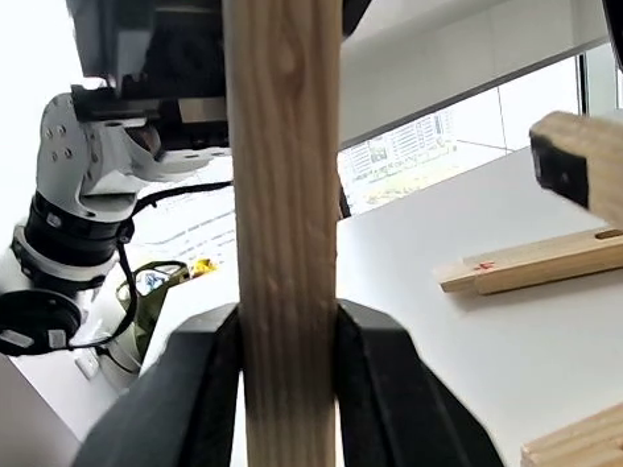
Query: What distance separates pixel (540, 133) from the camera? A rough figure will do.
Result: about 128 mm
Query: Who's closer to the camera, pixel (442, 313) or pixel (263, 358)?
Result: pixel (263, 358)
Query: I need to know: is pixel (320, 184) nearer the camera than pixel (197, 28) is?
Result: yes
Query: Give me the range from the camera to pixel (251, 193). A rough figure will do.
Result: about 85 mm
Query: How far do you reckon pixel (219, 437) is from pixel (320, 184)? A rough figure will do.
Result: about 52 mm
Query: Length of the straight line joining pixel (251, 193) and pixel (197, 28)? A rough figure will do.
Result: about 88 mm
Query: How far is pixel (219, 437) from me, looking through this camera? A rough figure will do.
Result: about 68 mm
